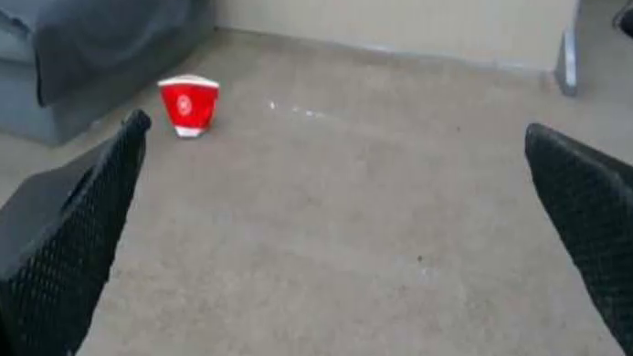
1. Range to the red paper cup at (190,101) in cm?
108.9 centimeters
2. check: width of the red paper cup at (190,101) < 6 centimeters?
No
